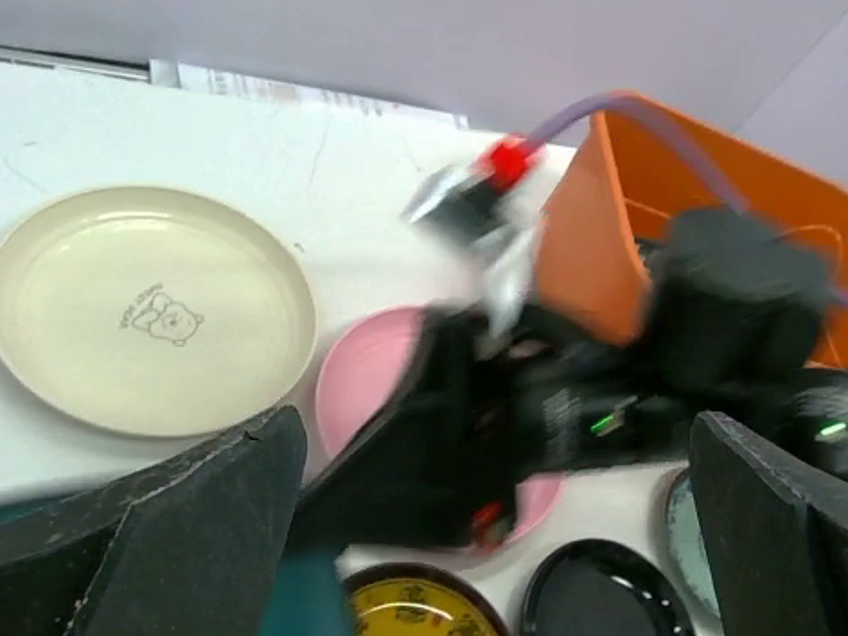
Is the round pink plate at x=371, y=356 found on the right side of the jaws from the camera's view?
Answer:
no
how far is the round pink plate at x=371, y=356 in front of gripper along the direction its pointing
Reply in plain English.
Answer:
The approach depth from the fingertips to the round pink plate at x=371, y=356 is about 9.8 in.
